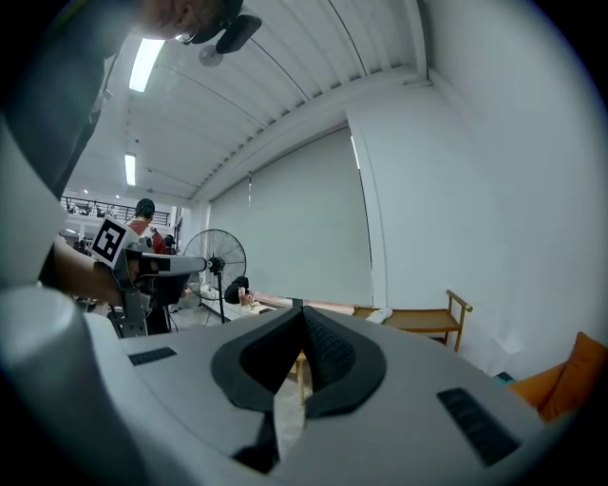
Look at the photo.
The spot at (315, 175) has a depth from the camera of 1.6 meters.
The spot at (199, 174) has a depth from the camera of 2.6 meters.
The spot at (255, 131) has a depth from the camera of 1.8 meters.
